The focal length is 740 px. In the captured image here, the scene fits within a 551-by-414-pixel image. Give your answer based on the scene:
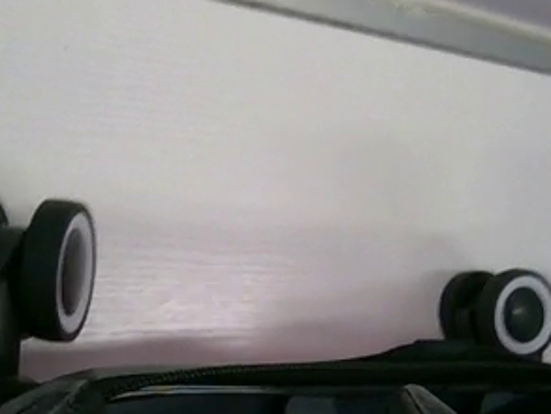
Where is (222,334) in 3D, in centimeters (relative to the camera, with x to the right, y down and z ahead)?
(-2.6, 6.3, 36.0)

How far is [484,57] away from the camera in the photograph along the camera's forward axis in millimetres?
515

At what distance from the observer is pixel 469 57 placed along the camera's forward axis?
1.650 ft

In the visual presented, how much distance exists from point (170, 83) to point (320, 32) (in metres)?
0.106

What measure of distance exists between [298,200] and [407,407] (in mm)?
282

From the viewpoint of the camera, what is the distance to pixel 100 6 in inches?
13.95

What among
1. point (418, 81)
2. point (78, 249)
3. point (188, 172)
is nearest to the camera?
point (78, 249)

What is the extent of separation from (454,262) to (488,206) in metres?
0.054

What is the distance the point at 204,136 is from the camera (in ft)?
1.222

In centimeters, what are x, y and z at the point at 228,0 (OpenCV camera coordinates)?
(-2.5, -10.7, 40.5)

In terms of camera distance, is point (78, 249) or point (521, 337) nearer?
point (78, 249)

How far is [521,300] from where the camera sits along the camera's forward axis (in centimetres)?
42.1

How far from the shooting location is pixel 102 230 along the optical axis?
334 mm

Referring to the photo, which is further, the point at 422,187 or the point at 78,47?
the point at 422,187

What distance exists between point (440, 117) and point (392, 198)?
0.238ft

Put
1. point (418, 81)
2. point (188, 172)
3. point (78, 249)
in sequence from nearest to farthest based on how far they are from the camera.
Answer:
point (78, 249), point (188, 172), point (418, 81)

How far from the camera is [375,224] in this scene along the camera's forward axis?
1.408 ft

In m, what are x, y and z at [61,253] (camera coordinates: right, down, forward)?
(-0.077, 0.017, 0.264)

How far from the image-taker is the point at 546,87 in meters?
0.549

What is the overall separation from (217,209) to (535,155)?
27.0cm

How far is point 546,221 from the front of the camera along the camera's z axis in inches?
20.76

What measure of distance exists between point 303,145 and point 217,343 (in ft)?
0.394

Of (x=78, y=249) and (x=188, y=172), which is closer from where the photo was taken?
(x=78, y=249)
